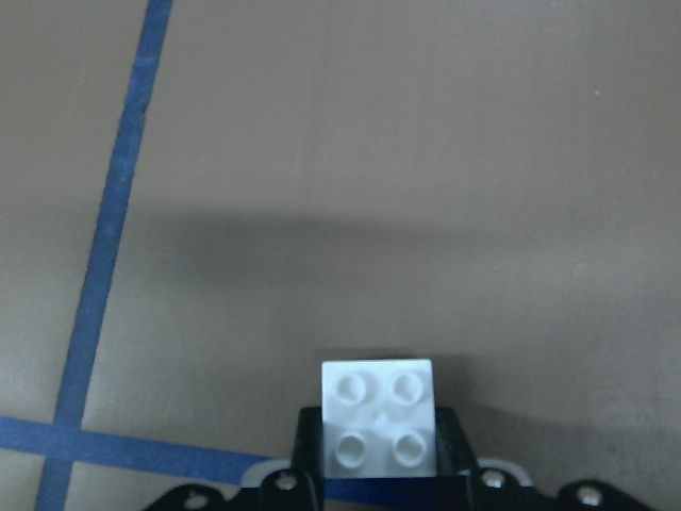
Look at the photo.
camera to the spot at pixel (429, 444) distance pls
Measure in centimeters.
Roughly 14.2 centimeters.
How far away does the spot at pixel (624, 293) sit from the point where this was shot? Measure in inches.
6.6 inches.
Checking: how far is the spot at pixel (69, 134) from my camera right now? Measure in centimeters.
19.3 centimeters.
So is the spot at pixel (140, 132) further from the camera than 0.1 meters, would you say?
yes
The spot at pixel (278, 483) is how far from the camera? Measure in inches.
Close to 4.4 inches.
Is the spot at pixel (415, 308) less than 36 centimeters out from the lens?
yes
